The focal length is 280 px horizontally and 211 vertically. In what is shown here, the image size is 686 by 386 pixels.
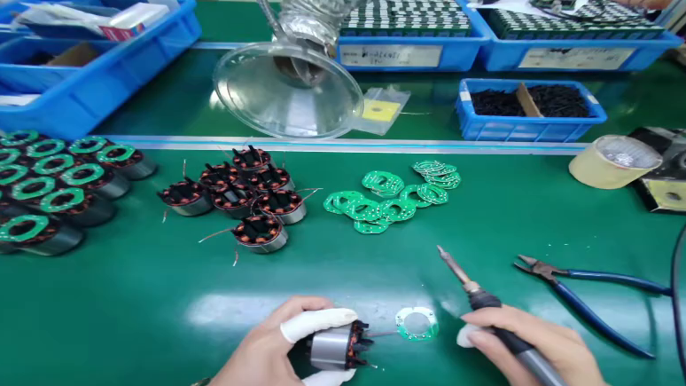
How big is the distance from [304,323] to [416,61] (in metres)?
0.643

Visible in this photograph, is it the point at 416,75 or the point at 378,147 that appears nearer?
the point at 378,147

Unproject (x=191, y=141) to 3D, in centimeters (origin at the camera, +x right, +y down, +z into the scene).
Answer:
(-23.0, -10.1, 47.8)

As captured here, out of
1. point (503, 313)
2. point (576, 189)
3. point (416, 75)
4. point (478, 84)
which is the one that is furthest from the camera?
point (416, 75)

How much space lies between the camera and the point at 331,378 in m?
0.188

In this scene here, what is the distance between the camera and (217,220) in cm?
36.4

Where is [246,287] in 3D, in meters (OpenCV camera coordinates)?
(-0.107, 0.140, 0.308)

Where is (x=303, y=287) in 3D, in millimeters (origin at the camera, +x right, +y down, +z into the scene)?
(-42, 135, 289)

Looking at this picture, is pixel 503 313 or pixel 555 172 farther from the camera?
pixel 555 172

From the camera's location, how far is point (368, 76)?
2.118 feet

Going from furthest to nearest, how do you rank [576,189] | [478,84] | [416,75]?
[416,75]
[478,84]
[576,189]

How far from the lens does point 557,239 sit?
0.300m

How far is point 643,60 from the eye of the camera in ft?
1.822

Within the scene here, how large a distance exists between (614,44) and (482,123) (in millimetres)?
420

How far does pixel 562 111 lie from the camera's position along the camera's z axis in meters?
0.416

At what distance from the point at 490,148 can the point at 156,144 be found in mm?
515

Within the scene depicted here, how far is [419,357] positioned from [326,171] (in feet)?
1.049

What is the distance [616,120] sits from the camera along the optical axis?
0.738 meters

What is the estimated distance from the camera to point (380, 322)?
0.822 feet

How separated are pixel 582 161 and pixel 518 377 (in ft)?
1.219

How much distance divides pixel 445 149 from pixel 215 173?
33.1 centimetres

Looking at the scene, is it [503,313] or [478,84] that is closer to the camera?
[503,313]

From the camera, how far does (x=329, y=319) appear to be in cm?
19.5
